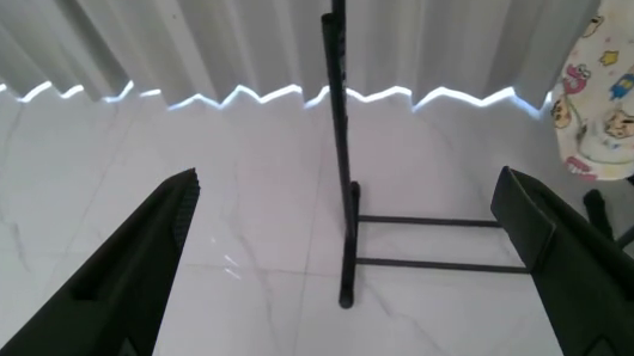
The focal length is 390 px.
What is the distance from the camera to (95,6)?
1351mm

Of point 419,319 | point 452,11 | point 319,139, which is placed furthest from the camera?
point 319,139

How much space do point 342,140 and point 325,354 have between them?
577 mm

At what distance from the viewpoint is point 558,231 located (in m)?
0.16

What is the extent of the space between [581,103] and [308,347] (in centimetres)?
82.1

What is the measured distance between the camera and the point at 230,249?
1.19m

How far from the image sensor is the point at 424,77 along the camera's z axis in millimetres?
1408

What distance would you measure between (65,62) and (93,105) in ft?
0.62

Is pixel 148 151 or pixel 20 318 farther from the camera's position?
pixel 148 151

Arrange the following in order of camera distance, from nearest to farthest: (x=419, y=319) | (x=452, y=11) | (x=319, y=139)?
(x=419, y=319)
(x=452, y=11)
(x=319, y=139)

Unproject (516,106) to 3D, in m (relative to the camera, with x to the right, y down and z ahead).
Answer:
(0.731, -0.260, 1.423)

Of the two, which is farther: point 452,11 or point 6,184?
point 6,184

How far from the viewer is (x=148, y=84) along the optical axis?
1622 mm

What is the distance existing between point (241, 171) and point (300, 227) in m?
0.31

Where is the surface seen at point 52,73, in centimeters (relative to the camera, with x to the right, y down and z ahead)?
(-110.7, -43.8, 161.4)

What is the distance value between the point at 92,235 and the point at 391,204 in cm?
98.7

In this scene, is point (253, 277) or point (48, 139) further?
point (48, 139)

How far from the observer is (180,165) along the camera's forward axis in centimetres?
137.9

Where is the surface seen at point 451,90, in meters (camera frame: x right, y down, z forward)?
(0.507, -0.330, 1.468)

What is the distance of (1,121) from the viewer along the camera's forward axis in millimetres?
1615

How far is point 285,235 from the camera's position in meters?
1.20

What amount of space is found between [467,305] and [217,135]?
1024 millimetres

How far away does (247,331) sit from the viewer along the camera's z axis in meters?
1.04
